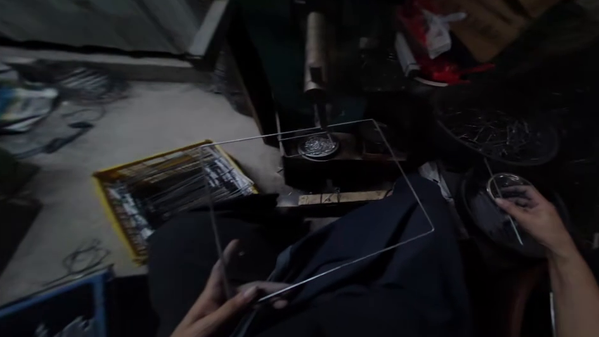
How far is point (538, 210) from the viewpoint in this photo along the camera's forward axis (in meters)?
0.213

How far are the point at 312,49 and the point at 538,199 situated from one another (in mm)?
500

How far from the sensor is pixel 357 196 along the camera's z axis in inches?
35.50

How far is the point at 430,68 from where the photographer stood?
62.5 centimetres

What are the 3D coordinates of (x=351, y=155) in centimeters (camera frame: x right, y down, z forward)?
(22.5, -7.5, 88.8)

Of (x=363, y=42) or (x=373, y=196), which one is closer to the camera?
(x=363, y=42)

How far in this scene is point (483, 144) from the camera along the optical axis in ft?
1.626

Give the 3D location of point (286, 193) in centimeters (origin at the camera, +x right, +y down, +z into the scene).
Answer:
(-4.7, 15.8, 110.6)

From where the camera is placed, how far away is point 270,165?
3.871ft

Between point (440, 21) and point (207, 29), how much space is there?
603 mm

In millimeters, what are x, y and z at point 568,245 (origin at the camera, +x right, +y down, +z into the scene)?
(375, 158, 183)

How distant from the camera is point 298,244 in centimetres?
51.8

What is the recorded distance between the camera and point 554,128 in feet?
1.312

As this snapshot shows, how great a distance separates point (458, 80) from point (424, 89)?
170 millimetres

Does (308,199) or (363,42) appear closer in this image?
(363,42)

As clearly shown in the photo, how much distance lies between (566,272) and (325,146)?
804 mm

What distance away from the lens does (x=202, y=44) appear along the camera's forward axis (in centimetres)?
39.4

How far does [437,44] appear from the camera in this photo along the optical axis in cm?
46.4

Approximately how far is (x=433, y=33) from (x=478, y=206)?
2.468 feet

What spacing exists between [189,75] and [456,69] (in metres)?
1.397
